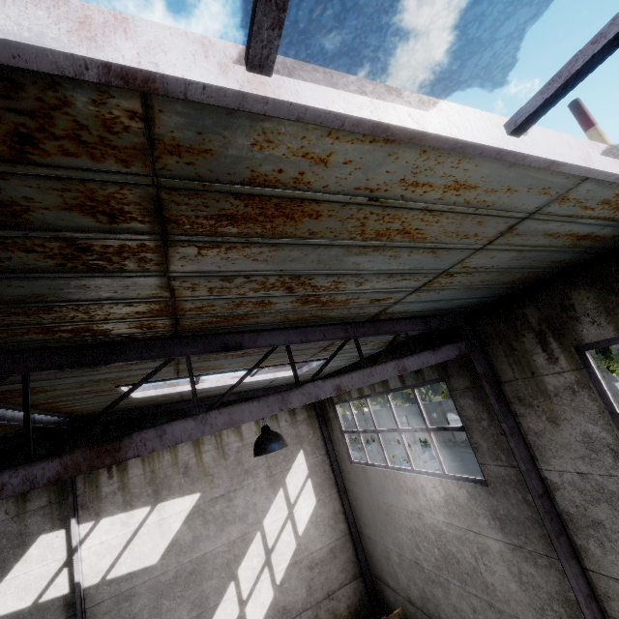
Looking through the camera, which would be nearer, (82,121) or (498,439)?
(82,121)

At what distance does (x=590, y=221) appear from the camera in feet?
9.39

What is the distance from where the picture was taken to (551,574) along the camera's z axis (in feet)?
16.3

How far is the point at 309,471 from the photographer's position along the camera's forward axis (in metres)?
11.2

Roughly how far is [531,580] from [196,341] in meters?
6.85

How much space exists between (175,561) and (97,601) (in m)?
1.95

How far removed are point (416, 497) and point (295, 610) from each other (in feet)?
19.4

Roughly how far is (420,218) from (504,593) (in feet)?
24.8

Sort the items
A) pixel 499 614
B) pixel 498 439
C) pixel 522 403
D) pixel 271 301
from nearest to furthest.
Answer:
pixel 271 301 → pixel 522 403 → pixel 498 439 → pixel 499 614

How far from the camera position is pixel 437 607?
301 inches

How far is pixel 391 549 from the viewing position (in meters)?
9.14

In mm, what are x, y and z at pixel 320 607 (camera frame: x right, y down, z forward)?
(355, 9513, 9867)

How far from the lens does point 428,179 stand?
1.83 meters

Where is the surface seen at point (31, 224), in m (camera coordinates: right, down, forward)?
(-1.41, -0.43, 1.57)

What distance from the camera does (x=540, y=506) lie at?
4.70 meters

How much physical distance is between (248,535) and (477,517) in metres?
7.19

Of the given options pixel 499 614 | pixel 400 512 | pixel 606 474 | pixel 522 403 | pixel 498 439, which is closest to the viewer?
pixel 606 474

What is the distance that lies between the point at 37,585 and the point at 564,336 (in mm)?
13007

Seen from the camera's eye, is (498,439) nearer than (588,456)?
No

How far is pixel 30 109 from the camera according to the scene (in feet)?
3.49

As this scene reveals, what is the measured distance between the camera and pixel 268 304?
10.8 feet

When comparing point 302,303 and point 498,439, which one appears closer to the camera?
point 302,303

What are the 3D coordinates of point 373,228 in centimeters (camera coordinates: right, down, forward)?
(47, -58, 224)
